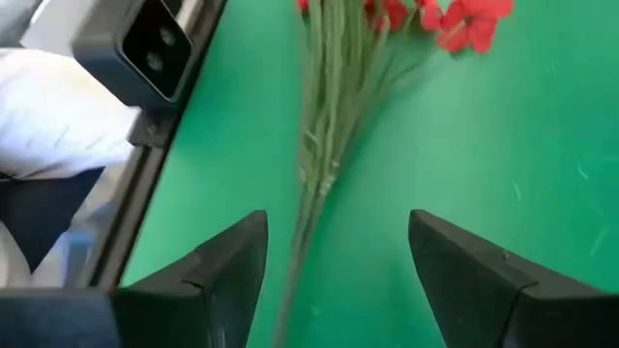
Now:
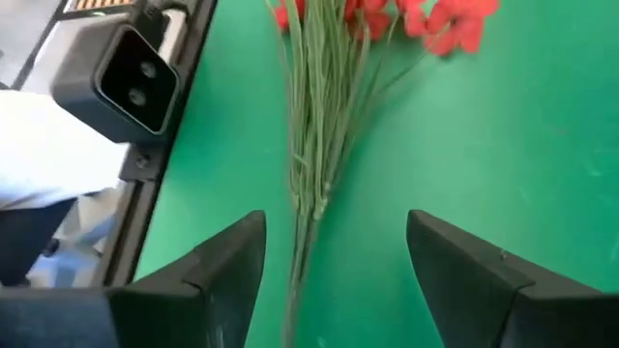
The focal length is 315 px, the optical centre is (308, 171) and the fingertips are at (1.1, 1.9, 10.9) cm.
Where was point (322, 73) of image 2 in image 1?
[340, 54]
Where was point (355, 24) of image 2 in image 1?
[373, 13]
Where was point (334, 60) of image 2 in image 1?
[352, 44]
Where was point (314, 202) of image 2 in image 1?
[322, 179]
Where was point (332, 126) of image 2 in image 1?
[344, 107]
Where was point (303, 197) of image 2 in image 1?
[311, 173]
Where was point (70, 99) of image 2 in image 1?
[89, 56]
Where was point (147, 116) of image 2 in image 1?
[162, 81]
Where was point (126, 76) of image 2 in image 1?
[145, 40]
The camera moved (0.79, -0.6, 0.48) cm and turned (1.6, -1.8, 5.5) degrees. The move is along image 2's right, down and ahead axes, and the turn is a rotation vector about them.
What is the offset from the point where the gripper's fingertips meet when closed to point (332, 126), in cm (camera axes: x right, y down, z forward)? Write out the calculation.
In image 1: (344, 107)
Lens distortion: small
Without the rotation = (344, 107) rotated by (-1.6, 1.8, -5.5) degrees = (348, 112)
Parallax in x = 348 - 332 = 16 px
Pixels from centre = 348 - 308 = 40 px
Depth = (focal length * move right - pixels from centre * move ahead) / parallax = (315 * 0.79 - 40 * 0.48) / 16 = (248.85 - 19.2) / 16 = 229.65 / 16 = 14.4 cm
Right of the camera = (x - centre x) * depth / focal length = (332 - 308) * 14.4 / 315 = 1.1 cm
Down from the camera = (y - centre y) * depth / focal length = (126 - 171) * 14.4 / 315 = -2.1 cm
From the fingertips = (right, down, depth) - fingertips = (1.1, -2.1, 14.4) - (1.1, 1.9, 10.9) = (0.0, -4.0, 3.5) cm
Between the fingers? no
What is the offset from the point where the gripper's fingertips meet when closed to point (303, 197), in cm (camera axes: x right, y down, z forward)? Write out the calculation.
In image 1: (311, 173)
Lens distortion: small
Without the rotation = (311, 173) rotated by (-1.6, 1.8, -5.5) degrees = (321, 181)
Parallax in x = 321 - 303 = 18 px
Pixels from centre = 321 - 308 = 13 px
Depth = (focal length * move right - pixels from centre * move ahead) / parallax = (315 * 0.79 - 13 * 0.48) / 18 = (248.85 - 6.24) / 18 = 242.61 / 18 = 13.5 cm
Right of the camera = (x - centre x) * depth / focal length = (303 - 308) * 13.5 / 315 = -0.2 cm
Down from the camera = (y - centre y) * depth / focal length = (197 - 171) * 13.5 / 315 = 1.1 cm
From the fingertips = (right, down, depth) - fingertips = (-0.2, 1.1, 13.5) - (1.1, 1.9, 10.9) = (-1.3, -0.8, 2.6) cm
Between the fingers? no
